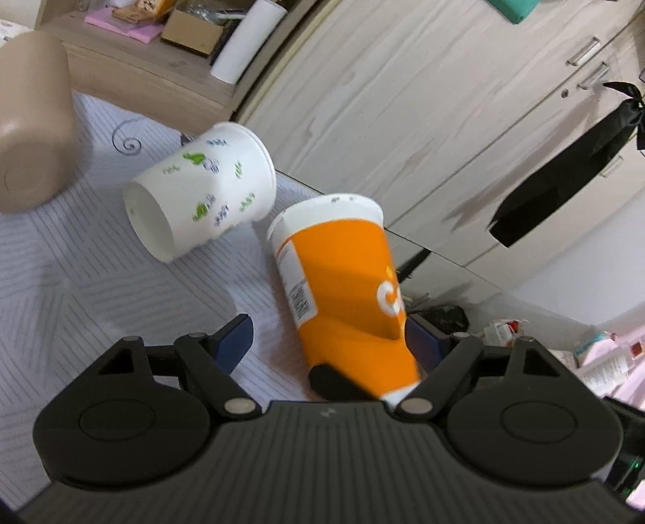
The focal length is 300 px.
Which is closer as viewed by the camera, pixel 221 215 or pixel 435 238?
pixel 221 215

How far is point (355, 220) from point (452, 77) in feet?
1.244

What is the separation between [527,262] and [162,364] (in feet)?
3.748

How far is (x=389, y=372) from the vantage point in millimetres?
153

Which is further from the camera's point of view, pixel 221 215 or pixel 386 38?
pixel 386 38

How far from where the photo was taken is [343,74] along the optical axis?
392 mm

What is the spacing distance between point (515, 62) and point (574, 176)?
0.790 feet

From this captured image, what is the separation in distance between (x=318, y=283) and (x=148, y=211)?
0.346 feet

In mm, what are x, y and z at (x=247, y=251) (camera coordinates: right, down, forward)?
(-58, 1, 220)

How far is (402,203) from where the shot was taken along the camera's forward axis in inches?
24.40

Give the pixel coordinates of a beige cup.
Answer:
(32, 133)

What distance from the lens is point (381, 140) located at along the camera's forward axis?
1.613 feet

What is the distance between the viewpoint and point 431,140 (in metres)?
0.495

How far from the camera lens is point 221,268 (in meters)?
0.197

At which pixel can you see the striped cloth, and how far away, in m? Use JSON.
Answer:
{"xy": [100, 282], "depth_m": 0.134}

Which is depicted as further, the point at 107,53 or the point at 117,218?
the point at 107,53

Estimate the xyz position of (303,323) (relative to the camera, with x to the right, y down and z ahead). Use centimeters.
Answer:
(-1.3, 4.3, 17.3)

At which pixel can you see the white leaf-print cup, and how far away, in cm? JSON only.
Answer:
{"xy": [201, 201], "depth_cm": 15.1}

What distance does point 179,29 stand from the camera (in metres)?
0.412

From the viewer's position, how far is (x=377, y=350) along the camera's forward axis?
0.516 ft
